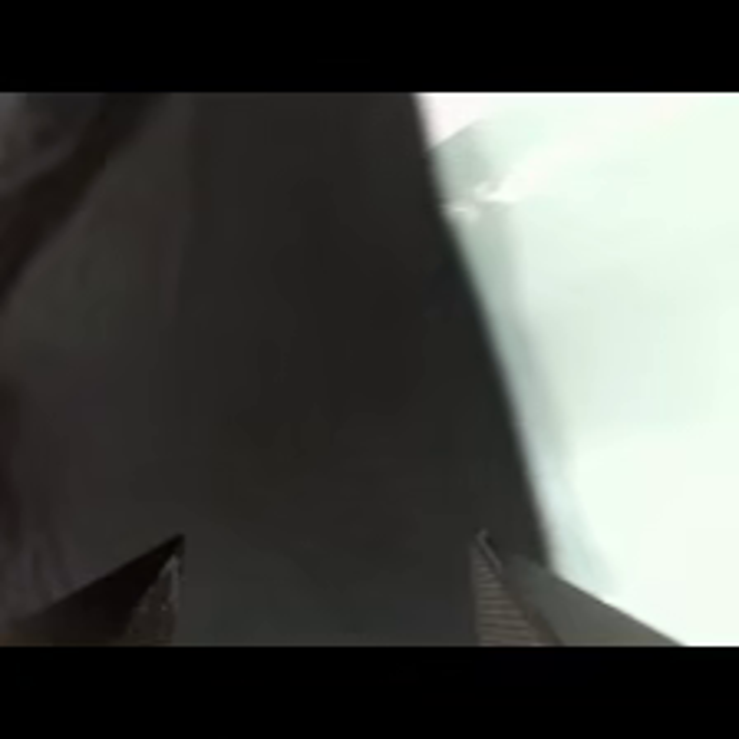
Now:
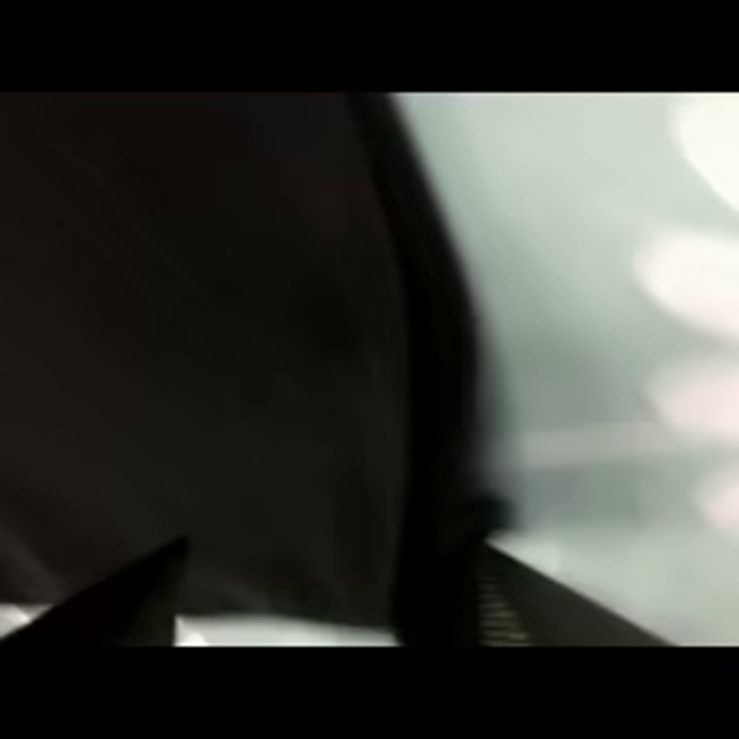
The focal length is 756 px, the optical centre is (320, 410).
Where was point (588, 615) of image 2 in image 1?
on the gripper
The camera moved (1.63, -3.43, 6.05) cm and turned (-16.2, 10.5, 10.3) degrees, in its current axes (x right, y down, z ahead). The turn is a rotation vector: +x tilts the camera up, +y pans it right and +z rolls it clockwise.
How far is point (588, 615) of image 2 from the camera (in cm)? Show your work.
Match in image 1: it moves with the camera, so can't triangulate
Depth by eye ≈ 14.4 cm
